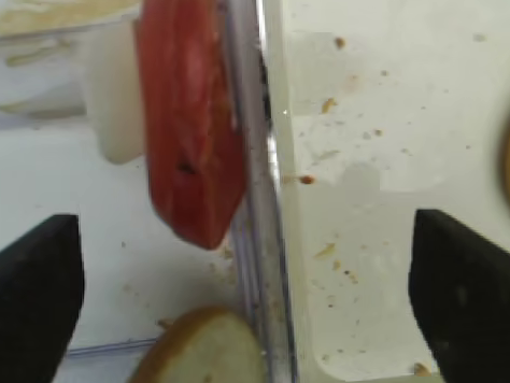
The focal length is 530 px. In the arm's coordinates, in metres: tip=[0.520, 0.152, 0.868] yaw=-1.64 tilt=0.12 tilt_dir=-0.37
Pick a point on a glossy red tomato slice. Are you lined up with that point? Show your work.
Glossy red tomato slice: at (188, 147)
Where the gripper would land: (239, 172)
Offset right in the picture ≈ -0.014 m
Offset up in the picture ≈ 0.015 m
Picture right, in the arm's axes = (cos(yaw), sin(yaw)) = (cos(-1.64), sin(-1.64)) = (-0.069, -0.998)
Picture up, in the arm's axes = (-sin(yaw), cos(yaw)) = (0.998, -0.069)
Move = offset right * picture right + offset up * picture up = -0.014 * (-0.069, -0.998) + 0.015 * (0.998, -0.069) = (0.016, 0.013) m
Target = tip + move = (0.520, 0.152) + (0.016, 0.013) = (0.536, 0.165) m
Length of the move = sqrt(0.016^2 + 0.013^2) = 0.021 m
Lined up (within 0.02 m)? 0.021 >= 0.02, so no
